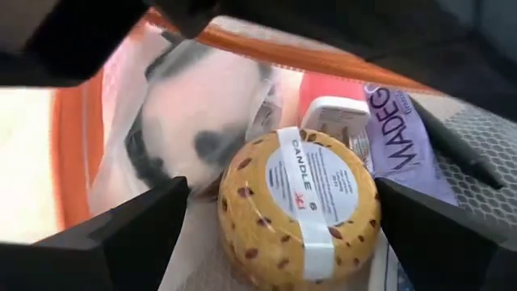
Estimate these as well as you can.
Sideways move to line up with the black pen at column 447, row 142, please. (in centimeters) Right: 9.4 cm.
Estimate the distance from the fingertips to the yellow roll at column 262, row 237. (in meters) 0.030 m.
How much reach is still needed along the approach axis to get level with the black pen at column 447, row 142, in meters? 0.037 m.
